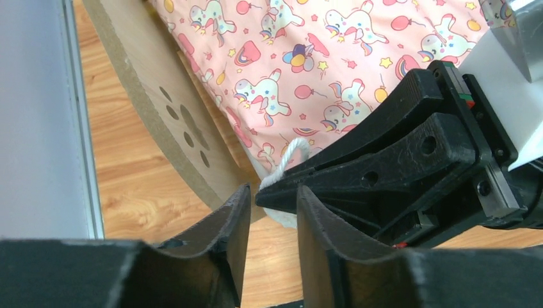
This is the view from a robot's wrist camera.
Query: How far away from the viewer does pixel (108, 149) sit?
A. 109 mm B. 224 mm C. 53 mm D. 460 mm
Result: D. 460 mm
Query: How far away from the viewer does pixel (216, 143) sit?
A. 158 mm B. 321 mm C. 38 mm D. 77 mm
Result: B. 321 mm
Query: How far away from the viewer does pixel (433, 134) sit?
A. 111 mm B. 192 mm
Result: A. 111 mm
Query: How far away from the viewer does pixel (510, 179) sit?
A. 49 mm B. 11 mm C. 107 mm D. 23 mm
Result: C. 107 mm
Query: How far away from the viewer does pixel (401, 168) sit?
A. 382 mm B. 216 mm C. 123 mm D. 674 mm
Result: C. 123 mm
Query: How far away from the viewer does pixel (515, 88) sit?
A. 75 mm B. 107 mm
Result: B. 107 mm
